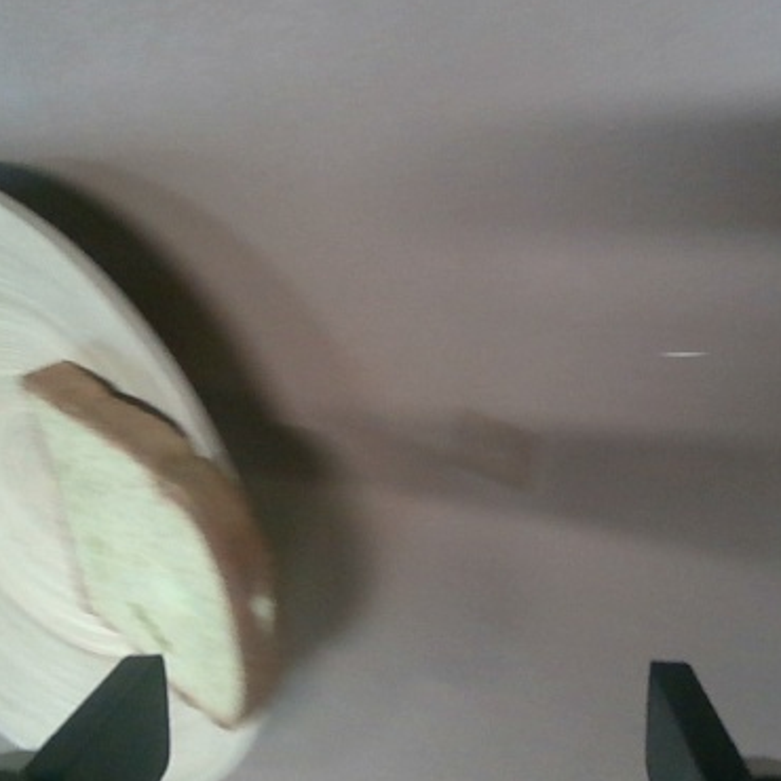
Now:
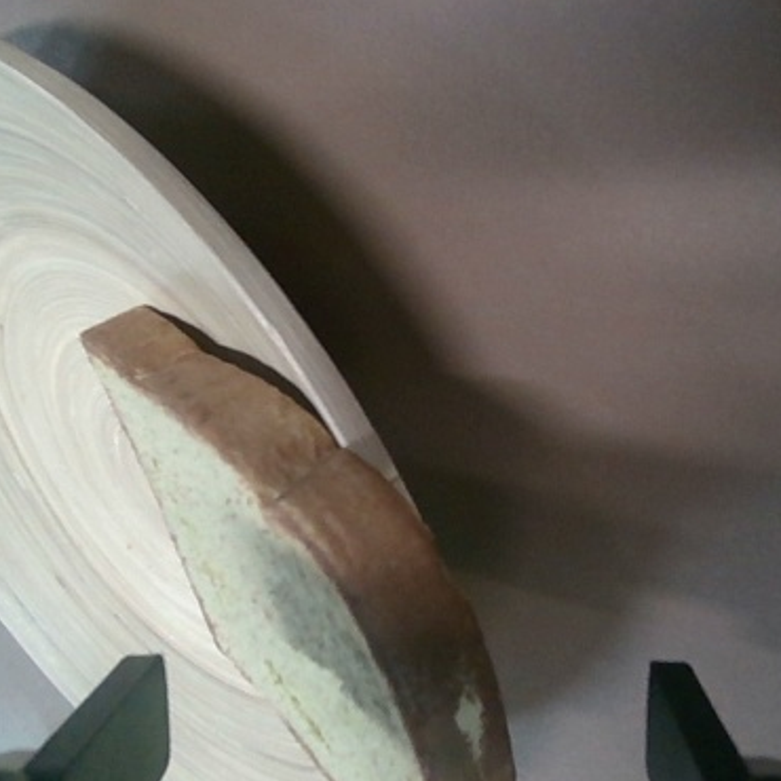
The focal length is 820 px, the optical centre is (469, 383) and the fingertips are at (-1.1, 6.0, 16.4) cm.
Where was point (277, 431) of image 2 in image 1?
[167, 447]
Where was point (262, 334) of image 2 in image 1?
[156, 388]
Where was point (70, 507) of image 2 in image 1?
out of view
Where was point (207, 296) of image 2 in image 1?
[117, 359]
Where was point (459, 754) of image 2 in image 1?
[258, 630]
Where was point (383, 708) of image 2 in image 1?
[217, 603]
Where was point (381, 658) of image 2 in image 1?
[221, 570]
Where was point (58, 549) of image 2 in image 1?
out of view
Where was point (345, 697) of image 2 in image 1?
[192, 607]
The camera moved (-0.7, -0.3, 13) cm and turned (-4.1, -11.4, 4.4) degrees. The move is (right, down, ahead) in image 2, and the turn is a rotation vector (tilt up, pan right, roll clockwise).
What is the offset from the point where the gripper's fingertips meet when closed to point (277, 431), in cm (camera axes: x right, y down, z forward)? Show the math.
Same point in image 1: (167, 447)
Lens distortion: small
Without the rotation = (167, 447) rotated by (4.1, 11.4, -4.4) degrees = (346, 402)
Parallax in x = 346 − 277 = 69 px
Pixels from centre = 346 − 469 = -123 px
Depth = (focal length × move right − pixels from centre × move ahead) / parallax = (820 × (-0.7) − (-123) × 13) / 69 = (-574 − (-1599)) / 69 = 1025 / 69 = 14.9 cm
Right of the camera = (x − centre x) × depth / focal length = (277 − 469) × 14.9 / 820 = -3.5 cm
Down from the camera = (y − centre y) × depth / focal length = (431 − 383) × 14.9 / 820 = 0.9 cm
From the fingertips = (right, down, depth) − fingertips = (-3.5, 0.9, 14.9) − (-1.1, 6.0, 16.4) = (-2.4, -5.1, -1.5) cm
Would closing now pinch that exact spot? no
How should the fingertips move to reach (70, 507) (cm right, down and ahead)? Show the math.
Same point in image 1: out of view, so can't triangulate
Depth by eye ≈ 31.9 cm
Right of the camera ≈ -15.7 cm
Down from the camera ≈ 4.9 cm
From the fingertips = (right, down, depth) − fingertips = (-15.7, 4.9, 31.9) − (-1.1, 6.0, 16.4) = (-14.6, -1.1, 15.5) cm
Would closing now pinch that exact spot? no
